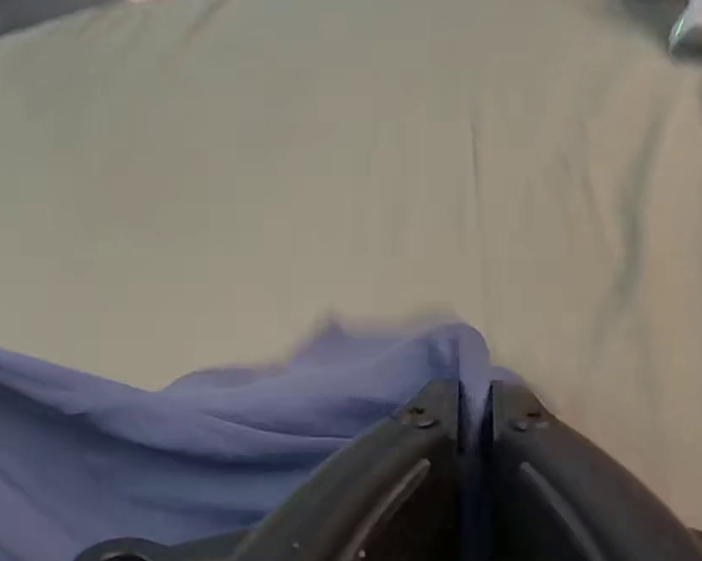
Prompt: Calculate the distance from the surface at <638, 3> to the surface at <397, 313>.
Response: 0.512 m

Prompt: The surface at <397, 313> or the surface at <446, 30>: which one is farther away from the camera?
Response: the surface at <446, 30>

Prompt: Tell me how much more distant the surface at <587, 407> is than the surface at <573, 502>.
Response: 0.172 m

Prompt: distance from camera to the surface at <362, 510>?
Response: 0.075 m

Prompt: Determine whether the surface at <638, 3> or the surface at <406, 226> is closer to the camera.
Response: the surface at <406, 226>

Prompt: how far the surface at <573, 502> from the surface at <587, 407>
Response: 0.198 m

